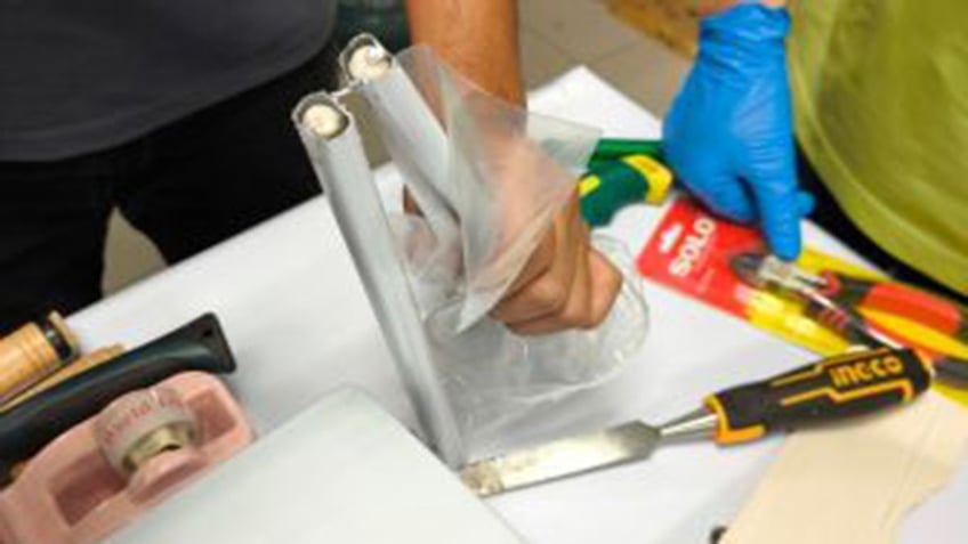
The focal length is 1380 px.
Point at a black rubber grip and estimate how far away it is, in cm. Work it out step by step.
Pixel: (821, 394)
Endpoints: (718, 416), (928, 366)
Apparent size = √((928 - 718)² + (416 - 366)²) = 216 px
True size ≈ 11.5 cm
Distance from the camera = focal length · true size / apparent size = 1380 · 11.5 / 216 = 73.5 cm
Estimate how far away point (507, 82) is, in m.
0.678
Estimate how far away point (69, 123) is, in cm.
84.7
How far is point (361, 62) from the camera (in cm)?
54.7
